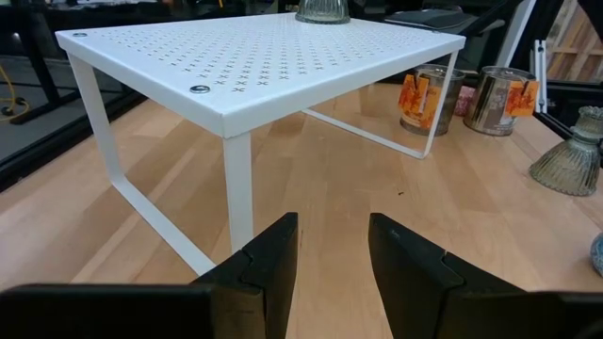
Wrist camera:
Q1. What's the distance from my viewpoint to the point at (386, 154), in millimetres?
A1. 421 millimetres

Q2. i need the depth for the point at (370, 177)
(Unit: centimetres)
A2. 37.3 centimetres

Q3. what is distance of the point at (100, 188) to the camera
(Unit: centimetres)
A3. 32.8 centimetres

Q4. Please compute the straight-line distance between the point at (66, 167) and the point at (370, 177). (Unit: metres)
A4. 0.364 metres

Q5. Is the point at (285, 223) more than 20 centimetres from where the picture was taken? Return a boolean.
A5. false

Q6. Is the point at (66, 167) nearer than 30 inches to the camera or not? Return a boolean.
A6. true

